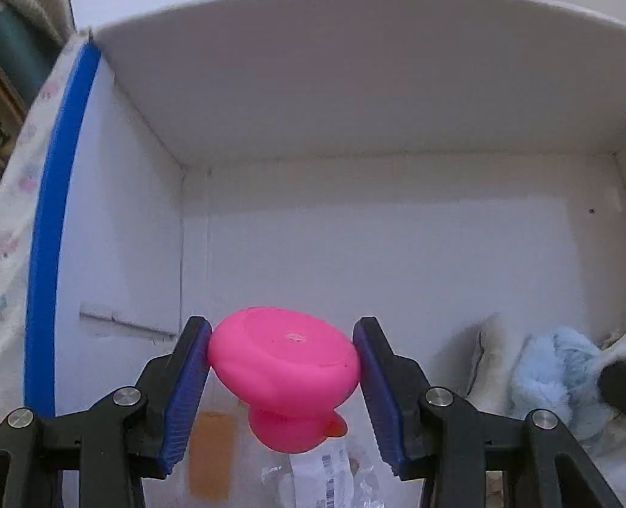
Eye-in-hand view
[request] Taking the pink rubber duck at (286, 374) as the reference, how far behind it is the white box at (407, 118) in depth? Round it.
[reply] Around 10 cm deeper.
[request] Tell me the distance between the camera and the orange tag at (211, 457). Round it.
[reply] Approximately 18 cm.
[request] Tell me how much more distant pixel (342, 36) is than pixel (313, 356). Round it.
[reply] I'd say 3 cm.
[request] Give the depth of pixel (272, 314) relative to the camera. Round it.
[reply] 11 cm or so.
